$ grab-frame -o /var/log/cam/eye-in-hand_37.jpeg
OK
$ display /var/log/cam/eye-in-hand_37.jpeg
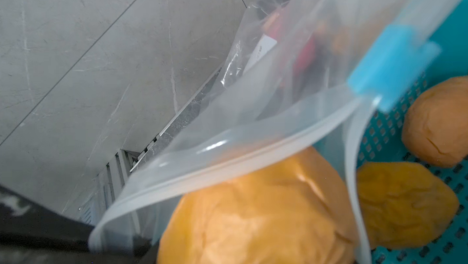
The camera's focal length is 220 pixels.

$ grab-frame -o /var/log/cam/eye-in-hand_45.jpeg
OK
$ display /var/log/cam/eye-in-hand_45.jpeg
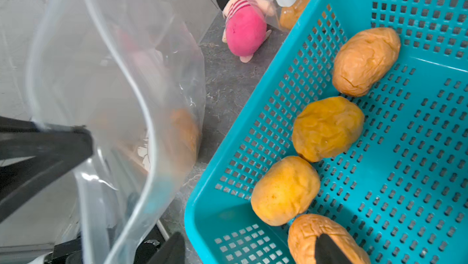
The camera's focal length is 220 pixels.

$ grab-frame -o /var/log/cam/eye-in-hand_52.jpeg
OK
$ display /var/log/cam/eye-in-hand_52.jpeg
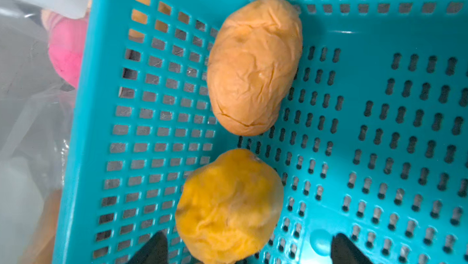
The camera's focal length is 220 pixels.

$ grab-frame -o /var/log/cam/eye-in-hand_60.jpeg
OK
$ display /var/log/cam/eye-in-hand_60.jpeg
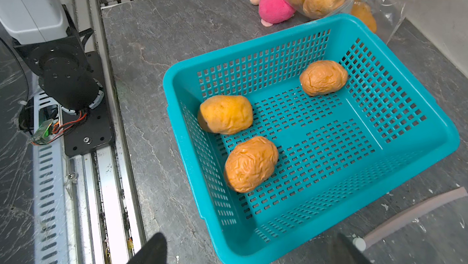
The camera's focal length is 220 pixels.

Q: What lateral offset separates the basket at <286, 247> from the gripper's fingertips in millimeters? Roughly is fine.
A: 33 mm right
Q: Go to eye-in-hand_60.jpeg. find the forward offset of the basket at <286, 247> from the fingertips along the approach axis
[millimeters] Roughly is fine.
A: ~82 mm
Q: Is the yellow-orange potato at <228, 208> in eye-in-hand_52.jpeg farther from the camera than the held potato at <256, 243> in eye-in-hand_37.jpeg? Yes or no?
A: yes
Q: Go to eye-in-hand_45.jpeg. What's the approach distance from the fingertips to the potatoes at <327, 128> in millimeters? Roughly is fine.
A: ~156 mm
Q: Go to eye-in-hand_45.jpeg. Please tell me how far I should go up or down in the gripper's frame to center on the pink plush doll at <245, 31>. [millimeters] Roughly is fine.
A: 40 mm up
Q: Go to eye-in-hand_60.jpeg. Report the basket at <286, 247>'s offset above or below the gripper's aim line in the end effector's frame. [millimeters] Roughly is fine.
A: 121 mm down
